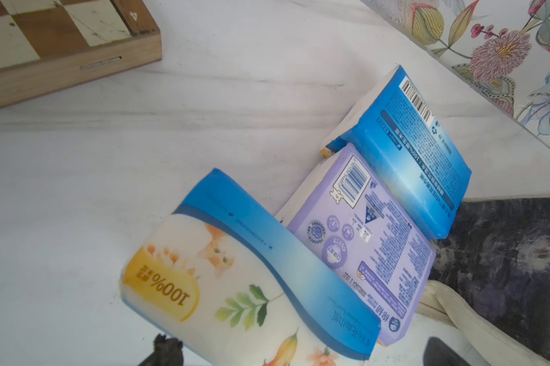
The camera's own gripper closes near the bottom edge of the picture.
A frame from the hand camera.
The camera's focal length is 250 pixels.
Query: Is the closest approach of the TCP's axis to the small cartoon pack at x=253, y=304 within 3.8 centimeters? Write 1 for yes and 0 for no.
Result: 1
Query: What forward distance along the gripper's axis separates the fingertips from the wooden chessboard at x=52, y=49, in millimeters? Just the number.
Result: 105
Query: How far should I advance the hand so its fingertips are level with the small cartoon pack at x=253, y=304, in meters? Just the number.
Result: 0.024
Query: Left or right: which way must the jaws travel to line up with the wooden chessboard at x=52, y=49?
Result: left
